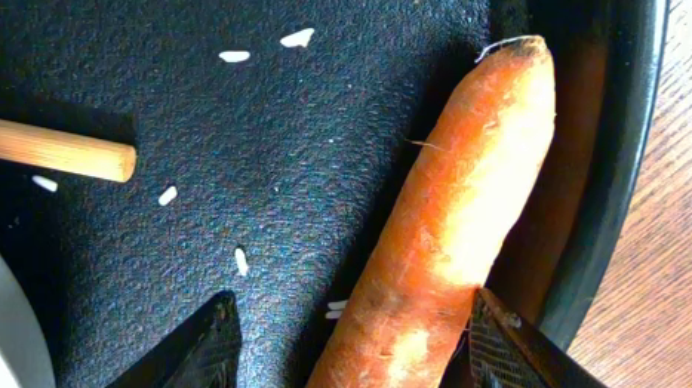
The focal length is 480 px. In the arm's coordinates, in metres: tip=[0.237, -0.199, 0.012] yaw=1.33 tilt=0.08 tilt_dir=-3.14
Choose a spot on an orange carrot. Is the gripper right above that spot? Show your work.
Orange carrot: pixel (452, 215)
Going straight down, the gripper lands at: (353, 280)
Gap right in the picture ≈ 0.018 m
Gap up in the picture ≈ 0.020 m
Picture right, in the arm's axes = (cos(yaw), sin(yaw)) = (cos(1.33), sin(1.33)) = (0.238, 0.971)
Picture up, in the arm's axes = (-sin(yaw), cos(yaw)) = (-0.971, 0.238)
Move = gap right · picture right + gap up · picture up = 0.018 · (0.238, 0.971) + 0.020 · (-0.971, 0.238) = (-0.015, 0.022) m
Goal = tip + move = (0.237, -0.199) + (-0.015, 0.022) = (0.222, -0.177) m
Distance to move = √((-0.015)² + 0.022²) = 0.027 m
Lined up (within 0.02 m)? 0.027 ≥ 0.02, so no
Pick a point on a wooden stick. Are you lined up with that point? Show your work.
Wooden stick: pixel (2, 141)
Going straight down, the gripper lands at: (353, 280)
Gap right in the picture ≈ -0.076 m
Gap up in the picture ≈ 0.027 m
Picture right, in the arm's axes = (cos(yaw), sin(yaw)) = (cos(1.33), sin(1.33)) = (0.238, 0.971)
Picture up, in the arm's axes = (-sin(yaw), cos(yaw)) = (-0.971, 0.238)
Move = gap right · picture right + gap up · picture up = -0.076 · (0.238, 0.971) + 0.027 · (-0.971, 0.238) = (-0.044, -0.067) m
Goal = tip + move = (0.237, -0.199) + (-0.044, -0.067) = (0.193, -0.266) m
Distance to move = √((-0.044)² + (-0.067)²) = 0.080 m
Lined up (within 0.02 m)? 0.080 ≥ 0.02, so no
